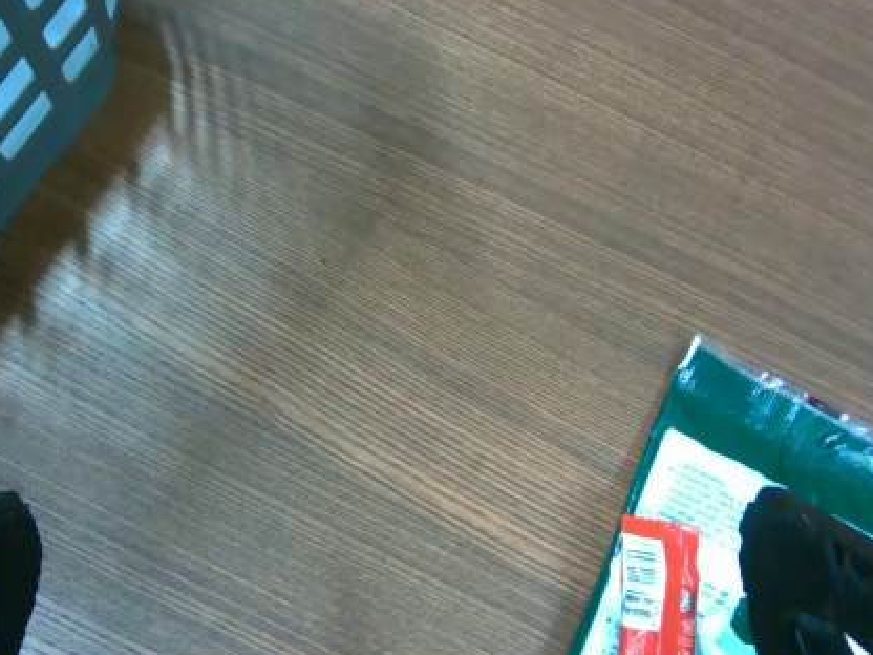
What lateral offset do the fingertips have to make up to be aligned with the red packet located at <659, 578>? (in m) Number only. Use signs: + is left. -0.107
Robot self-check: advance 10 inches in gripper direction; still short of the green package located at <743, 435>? no
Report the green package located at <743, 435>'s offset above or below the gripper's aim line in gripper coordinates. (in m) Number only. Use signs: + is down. 0.113
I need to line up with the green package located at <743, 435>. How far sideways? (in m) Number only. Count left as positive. -0.151
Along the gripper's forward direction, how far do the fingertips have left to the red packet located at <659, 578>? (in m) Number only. 0.124
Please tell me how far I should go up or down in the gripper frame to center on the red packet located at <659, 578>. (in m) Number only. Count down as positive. 0.153
